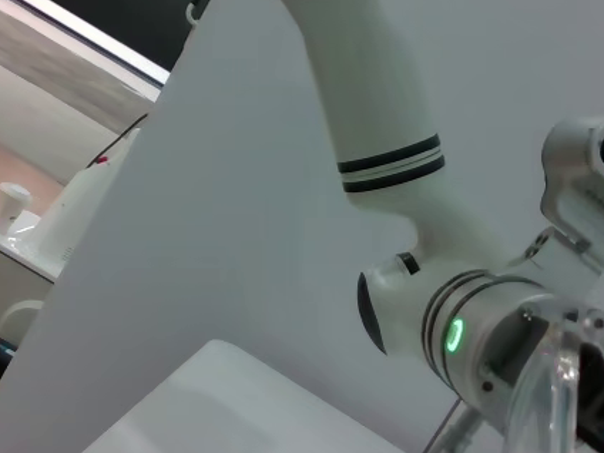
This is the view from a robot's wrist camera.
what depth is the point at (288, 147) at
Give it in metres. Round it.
0.77 m

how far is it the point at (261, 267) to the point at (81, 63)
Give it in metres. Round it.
2.83 m

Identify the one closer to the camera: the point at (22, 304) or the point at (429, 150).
The point at (429, 150)

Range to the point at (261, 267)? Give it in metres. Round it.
0.79 m

